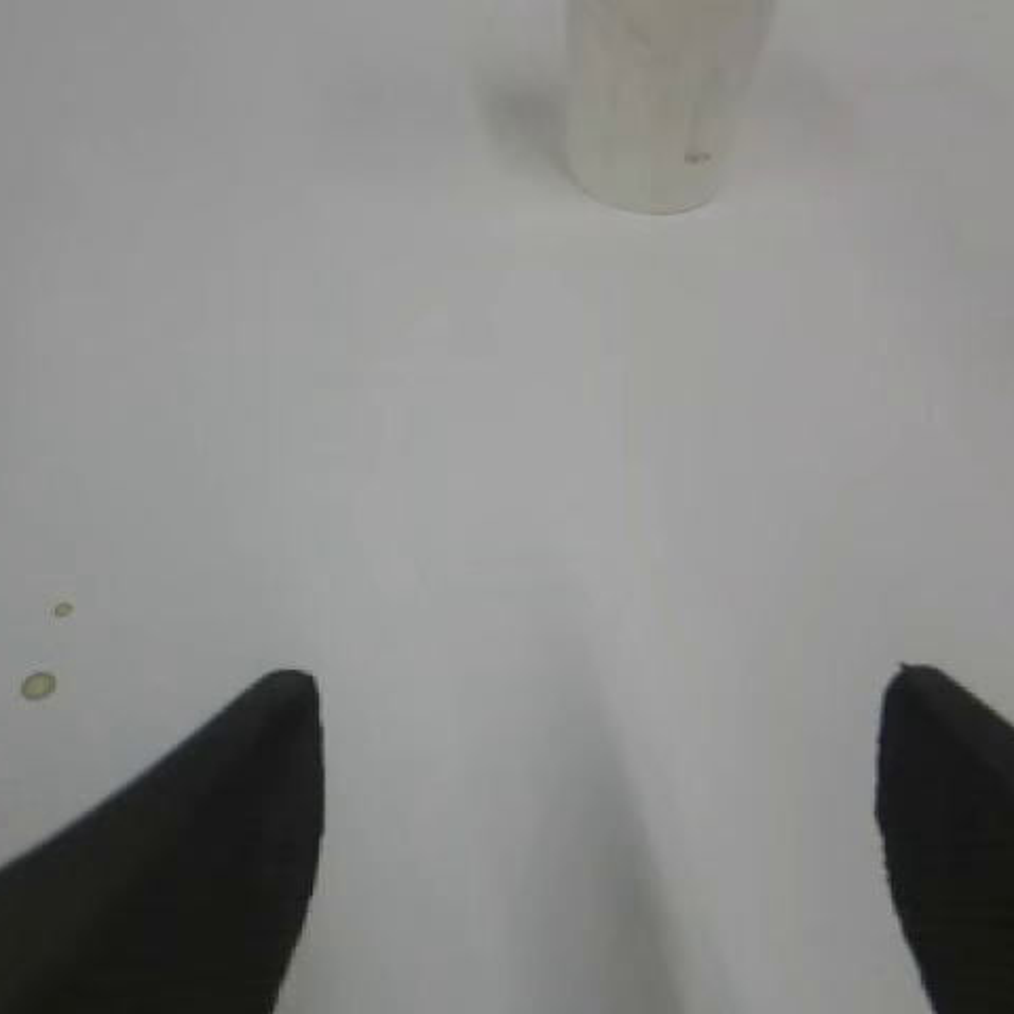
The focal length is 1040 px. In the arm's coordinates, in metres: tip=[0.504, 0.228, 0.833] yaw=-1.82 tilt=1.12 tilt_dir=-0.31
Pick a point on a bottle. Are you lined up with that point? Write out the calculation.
Bottle: at (660, 68)
Spot straight below the gripper: (536, 977)
Offset right in the picture ≈ 0.020 m
Offset up in the picture ≈ 0.228 m
Picture right, in the arm's axes = (cos(yaw), sin(yaw)) = (cos(-1.82), sin(-1.82)) = (-0.247, -0.969)
Picture up, in the arm's axes = (-sin(yaw), cos(yaw)) = (0.969, -0.247)
Move = offset right * picture right + offset up * picture up = 0.020 * (-0.247, -0.969) + 0.228 * (0.969, -0.247) = (0.216, -0.076) m
Goal = tip + move = (0.504, 0.228) + (0.216, -0.076) = (0.720, 0.152) m
Distance to move = sqrt(0.216^2 + (-0.076)^2) = 0.229 m
Lined up (within 0.02 m)? 0.229 >= 0.02, so no
